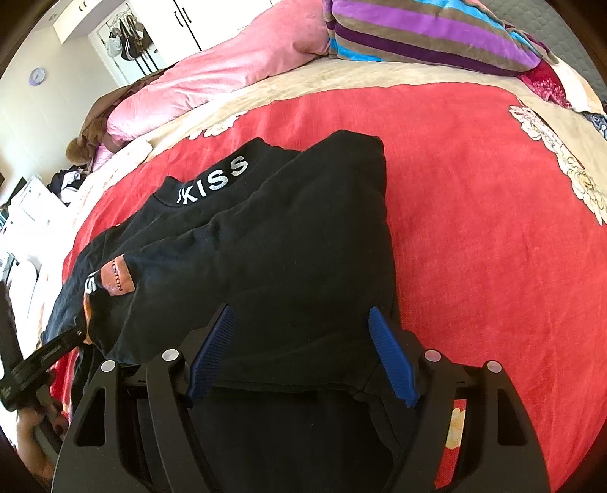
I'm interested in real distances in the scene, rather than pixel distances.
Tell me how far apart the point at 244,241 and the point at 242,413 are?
114 millimetres

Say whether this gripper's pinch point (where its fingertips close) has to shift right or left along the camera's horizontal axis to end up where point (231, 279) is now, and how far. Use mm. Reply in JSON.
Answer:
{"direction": "left", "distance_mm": 47}

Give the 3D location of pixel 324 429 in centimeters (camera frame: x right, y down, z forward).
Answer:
(1.2, 9.6, 9.7)

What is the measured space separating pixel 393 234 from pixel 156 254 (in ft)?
0.658

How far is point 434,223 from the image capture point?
0.475 feet

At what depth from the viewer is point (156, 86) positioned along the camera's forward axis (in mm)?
513

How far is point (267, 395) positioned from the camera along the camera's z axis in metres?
0.116

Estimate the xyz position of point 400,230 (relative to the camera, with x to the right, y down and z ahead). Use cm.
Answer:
(6.8, -1.3, 15.1)

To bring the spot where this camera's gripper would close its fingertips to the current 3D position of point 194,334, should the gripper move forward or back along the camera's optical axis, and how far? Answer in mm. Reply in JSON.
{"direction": "back", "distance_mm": 43}

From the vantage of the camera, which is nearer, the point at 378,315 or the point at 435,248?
the point at 378,315

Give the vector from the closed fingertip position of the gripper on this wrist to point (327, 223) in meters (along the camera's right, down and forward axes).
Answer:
(0.014, -0.052, 0.009)

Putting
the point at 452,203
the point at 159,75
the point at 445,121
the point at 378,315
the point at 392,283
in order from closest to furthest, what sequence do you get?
the point at 378,315 → the point at 392,283 → the point at 452,203 → the point at 445,121 → the point at 159,75

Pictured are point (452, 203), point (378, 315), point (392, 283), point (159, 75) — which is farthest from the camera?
point (159, 75)

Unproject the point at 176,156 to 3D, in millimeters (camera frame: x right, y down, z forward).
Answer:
(-203, -153, 320)

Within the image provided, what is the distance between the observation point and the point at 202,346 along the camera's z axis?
0.079 m

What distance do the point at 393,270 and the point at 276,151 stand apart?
15.1 cm

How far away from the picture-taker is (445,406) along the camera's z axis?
0.155 feet

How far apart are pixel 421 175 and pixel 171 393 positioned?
21.0cm

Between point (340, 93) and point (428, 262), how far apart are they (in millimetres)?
280

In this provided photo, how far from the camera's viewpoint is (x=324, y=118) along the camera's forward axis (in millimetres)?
247

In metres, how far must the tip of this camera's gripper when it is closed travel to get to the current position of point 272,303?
0.019

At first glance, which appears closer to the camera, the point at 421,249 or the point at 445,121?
the point at 421,249

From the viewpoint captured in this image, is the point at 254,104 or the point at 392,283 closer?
the point at 392,283

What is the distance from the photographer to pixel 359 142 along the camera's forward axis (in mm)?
156

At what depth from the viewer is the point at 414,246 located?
142 millimetres

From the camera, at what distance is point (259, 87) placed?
0.461m
